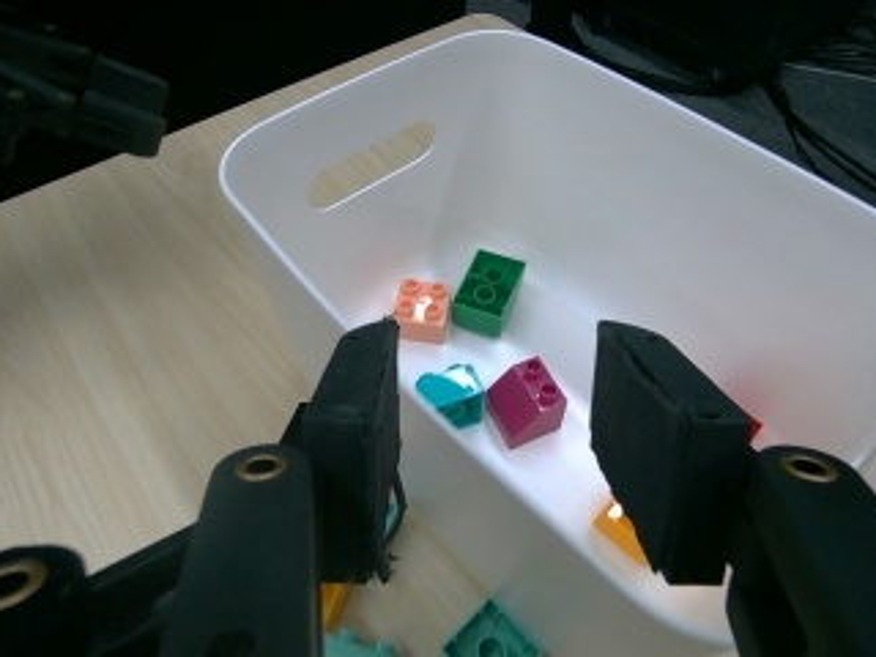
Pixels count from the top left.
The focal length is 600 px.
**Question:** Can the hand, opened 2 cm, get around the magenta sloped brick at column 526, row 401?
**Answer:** no

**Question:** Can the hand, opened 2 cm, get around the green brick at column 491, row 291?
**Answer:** no

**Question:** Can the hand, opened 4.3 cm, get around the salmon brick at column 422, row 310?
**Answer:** yes

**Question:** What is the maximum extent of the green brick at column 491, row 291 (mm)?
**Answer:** about 52 mm

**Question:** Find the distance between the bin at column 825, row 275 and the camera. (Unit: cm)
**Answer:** about 25.0 cm

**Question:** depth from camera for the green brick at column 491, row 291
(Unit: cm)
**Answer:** about 35.2 cm

